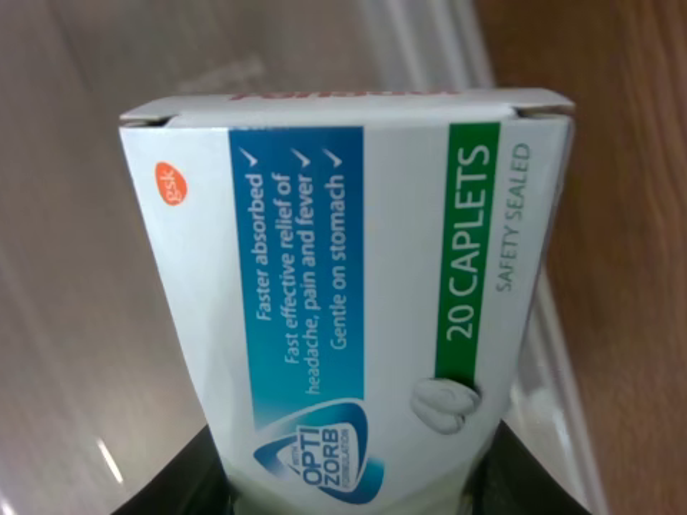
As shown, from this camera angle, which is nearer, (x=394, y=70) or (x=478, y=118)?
(x=478, y=118)

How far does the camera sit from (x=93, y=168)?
0.190 meters

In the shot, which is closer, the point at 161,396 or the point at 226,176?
the point at 226,176

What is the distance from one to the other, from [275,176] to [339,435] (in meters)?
0.034

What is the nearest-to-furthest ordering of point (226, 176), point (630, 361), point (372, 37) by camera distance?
point (226, 176) → point (372, 37) → point (630, 361)

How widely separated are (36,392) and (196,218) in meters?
0.221

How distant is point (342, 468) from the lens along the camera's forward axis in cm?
6.2

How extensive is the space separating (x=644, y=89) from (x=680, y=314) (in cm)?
9.2

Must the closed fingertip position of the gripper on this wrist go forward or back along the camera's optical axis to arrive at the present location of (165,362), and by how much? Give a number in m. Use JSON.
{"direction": "forward", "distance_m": 0.112}

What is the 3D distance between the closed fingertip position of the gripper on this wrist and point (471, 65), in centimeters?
14.4

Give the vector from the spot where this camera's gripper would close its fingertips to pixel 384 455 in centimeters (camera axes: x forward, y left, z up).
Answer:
(-3.3, -0.8, 0.8)

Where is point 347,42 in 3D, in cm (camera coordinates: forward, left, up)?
(17.6, -0.1, 8.2)

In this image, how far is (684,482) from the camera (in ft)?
0.688

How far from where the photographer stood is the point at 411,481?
0.064 meters

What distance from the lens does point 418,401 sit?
59 millimetres

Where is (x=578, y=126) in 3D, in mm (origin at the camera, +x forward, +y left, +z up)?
(179, -90, 50)

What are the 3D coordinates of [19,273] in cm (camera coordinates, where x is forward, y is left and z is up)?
(20.1, 14.4, -0.7)

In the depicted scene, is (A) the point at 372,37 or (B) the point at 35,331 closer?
(A) the point at 372,37

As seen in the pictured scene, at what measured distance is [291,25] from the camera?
0.576 feet

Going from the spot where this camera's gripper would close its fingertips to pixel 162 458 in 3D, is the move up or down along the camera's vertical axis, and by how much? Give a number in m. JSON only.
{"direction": "down", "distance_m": 0.061}

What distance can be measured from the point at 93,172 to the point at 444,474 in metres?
0.185

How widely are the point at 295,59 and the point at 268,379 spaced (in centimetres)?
15.2

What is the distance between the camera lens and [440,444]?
2.43 inches

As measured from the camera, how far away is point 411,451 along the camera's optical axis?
0.062 m

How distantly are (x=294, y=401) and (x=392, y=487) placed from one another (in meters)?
0.019

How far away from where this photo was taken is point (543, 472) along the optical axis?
6.6cm

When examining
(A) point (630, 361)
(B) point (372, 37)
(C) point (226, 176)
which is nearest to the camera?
(C) point (226, 176)
